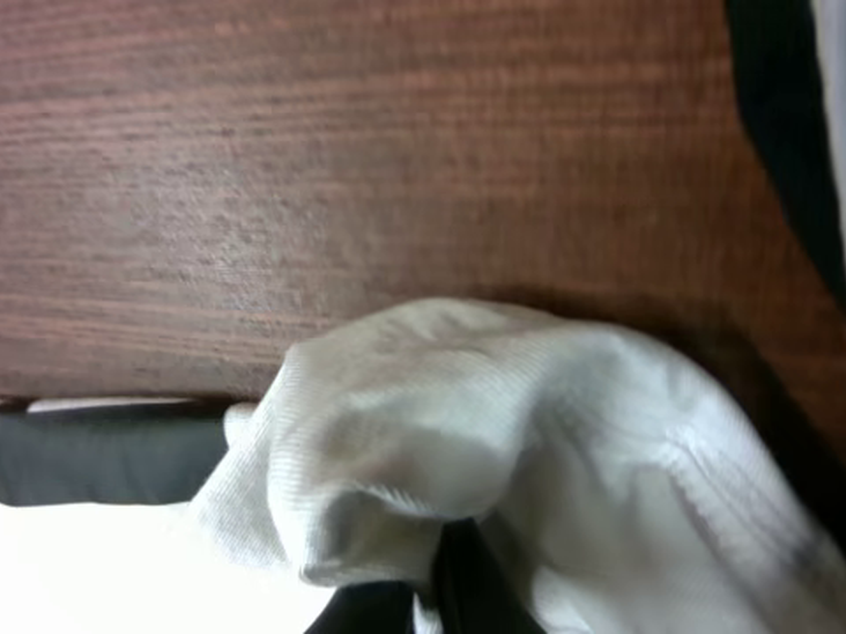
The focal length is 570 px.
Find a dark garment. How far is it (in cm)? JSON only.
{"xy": [126, 455], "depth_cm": 12.4}
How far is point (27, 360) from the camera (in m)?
0.14
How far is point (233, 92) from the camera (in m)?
0.11
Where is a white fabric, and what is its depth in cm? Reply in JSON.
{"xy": [520, 420], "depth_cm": 8.7}
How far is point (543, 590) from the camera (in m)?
0.09
